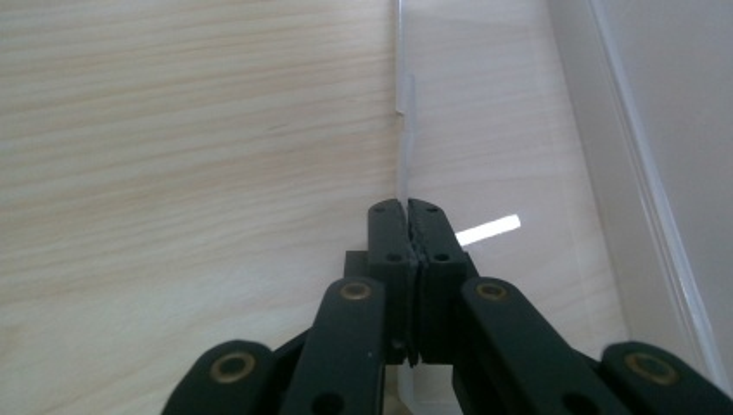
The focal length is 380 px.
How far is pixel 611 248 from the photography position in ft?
0.388

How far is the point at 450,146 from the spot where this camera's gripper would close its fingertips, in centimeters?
4.0

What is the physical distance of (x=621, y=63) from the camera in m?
0.148

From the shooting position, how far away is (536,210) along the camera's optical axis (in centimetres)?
12.5

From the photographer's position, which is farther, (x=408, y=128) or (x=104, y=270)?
(x=408, y=128)

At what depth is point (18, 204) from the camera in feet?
0.382

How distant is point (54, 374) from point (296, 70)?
0.120m

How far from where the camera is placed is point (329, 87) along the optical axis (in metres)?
0.141

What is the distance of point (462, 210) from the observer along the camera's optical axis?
0.124 meters

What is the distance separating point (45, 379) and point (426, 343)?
10.0 centimetres

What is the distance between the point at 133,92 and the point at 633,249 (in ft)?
0.559

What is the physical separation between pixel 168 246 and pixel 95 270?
2.1 centimetres

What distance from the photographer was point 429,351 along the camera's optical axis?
0.079 metres

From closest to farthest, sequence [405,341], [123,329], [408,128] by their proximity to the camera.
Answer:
1. [405,341]
2. [123,329]
3. [408,128]

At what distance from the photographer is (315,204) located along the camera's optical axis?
12.2cm

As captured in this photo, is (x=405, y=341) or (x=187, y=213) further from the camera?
(x=187, y=213)

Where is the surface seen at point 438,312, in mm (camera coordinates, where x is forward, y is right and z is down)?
(77, 15, 21)

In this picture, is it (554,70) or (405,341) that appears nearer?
(405,341)

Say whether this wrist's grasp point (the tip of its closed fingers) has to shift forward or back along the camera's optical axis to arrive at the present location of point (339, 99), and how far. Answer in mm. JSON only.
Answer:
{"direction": "forward", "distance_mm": 25}

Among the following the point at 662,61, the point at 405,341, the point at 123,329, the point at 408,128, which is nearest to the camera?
the point at 405,341

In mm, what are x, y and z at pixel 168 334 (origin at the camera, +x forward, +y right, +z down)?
(104, -55, 35)

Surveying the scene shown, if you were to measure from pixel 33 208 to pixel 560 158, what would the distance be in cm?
17.5

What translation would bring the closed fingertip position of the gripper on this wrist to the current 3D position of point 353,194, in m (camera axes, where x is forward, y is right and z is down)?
(0.010, -0.014, -0.012)

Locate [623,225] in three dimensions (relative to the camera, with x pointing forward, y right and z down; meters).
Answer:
(0.106, 0.073, 0.005)

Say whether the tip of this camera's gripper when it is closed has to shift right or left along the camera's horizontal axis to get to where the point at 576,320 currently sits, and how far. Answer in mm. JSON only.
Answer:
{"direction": "right", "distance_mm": 46}

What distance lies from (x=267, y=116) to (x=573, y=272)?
4.52 inches

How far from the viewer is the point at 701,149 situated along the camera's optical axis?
0.121 m
